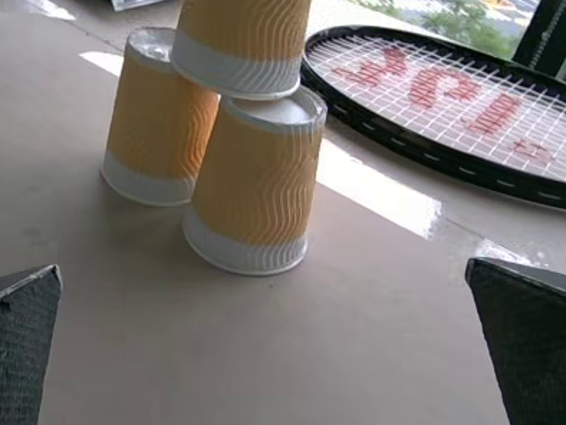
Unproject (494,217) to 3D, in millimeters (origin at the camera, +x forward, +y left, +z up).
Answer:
(385, -135, -3)

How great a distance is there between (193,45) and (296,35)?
0.047m

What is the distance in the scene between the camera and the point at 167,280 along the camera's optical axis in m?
0.268

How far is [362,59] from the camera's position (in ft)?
1.823

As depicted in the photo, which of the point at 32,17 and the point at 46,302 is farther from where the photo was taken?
the point at 32,17

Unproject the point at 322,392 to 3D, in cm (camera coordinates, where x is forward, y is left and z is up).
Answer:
(23.7, -1.6, -7.4)

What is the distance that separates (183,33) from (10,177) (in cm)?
12.9

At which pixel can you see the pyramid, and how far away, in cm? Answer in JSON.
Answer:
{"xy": [227, 118], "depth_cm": 26.1}

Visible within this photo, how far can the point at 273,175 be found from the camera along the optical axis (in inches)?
10.42

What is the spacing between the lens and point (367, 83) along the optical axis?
514 mm

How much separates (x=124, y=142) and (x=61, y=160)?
0.162 ft

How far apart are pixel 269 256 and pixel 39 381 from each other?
0.202m

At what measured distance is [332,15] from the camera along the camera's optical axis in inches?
26.57

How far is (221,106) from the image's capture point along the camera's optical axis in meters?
0.263

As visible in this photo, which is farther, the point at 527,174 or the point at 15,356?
the point at 527,174

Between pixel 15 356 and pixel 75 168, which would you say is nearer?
pixel 15 356

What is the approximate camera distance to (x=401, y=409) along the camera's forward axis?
241 mm

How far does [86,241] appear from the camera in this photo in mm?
276
